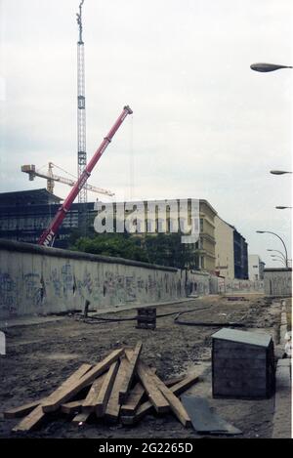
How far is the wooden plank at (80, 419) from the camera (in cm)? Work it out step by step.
Edge pixels: (72, 421), (90, 414)
Real span ≈ 21.5 cm
Span in pixels = √((90 - 72)² + (421 - 414)²) = 19 px
Focal length ≈ 520 px
Depth = focal length × real span / span in pixels = 520 × 21.5 / 19 = 588.4 cm
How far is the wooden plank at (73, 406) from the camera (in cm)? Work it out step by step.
Edge pixels: (60, 408), (82, 406)
Real span ≈ 23.7 cm
Span in pixels = √((82 - 60)² + (408 - 406)²) = 22 px
Depth = focal length × real span / span in pixels = 520 × 23.7 / 22 = 560.2 cm
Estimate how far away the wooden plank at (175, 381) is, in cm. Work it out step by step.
Edge pixels: (164, 382), (185, 374)
Real span ≈ 32.6 cm
Span in pixels = √((185 - 164)² + (382 - 374)²) = 22 px
Depth = focal length × real span / span in pixels = 520 × 32.6 / 22 = 770.5 cm
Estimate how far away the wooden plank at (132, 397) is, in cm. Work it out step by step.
Edge pixels: (140, 383), (122, 414)
Real span ≈ 41.1 cm
Span in pixels = √((140 - 122)² + (414 - 383)²) = 36 px
Depth = focal length × real span / span in pixels = 520 × 41.1 / 36 = 593.7 cm
